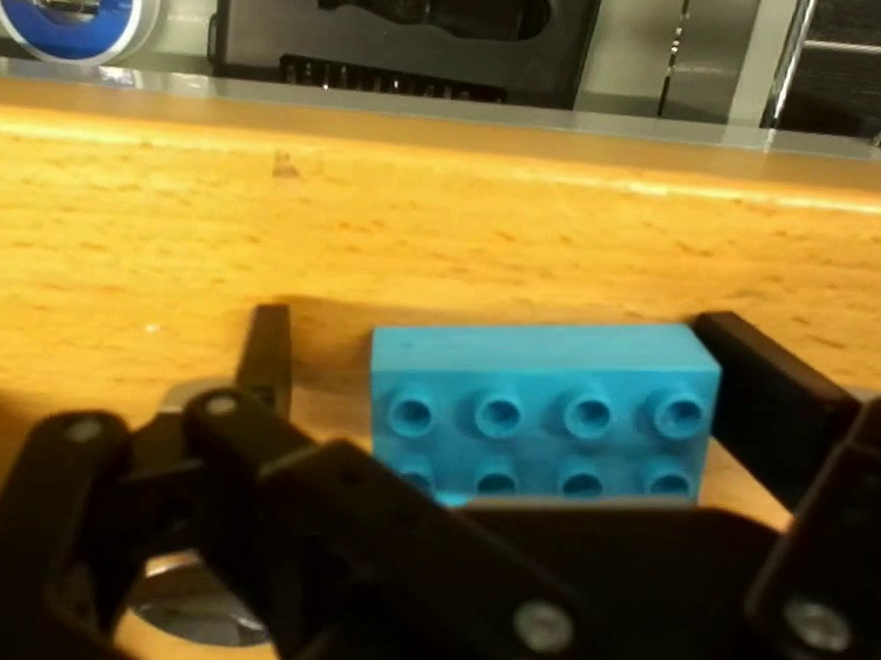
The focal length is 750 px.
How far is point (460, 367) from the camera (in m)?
0.141
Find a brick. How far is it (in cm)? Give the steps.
Pixel: (546, 399)
Endpoints: (371, 416), (714, 413)
Apparent size = sqrt((714 - 371)**2 + (416 - 413)**2) = 343 px
Physical size ~ 6.4 cm
Distance from the camera = focal length * physical size / apparent size = 750 * 6.4 / 343 = 14.0 cm
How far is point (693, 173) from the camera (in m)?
0.151
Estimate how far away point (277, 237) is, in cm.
15.7
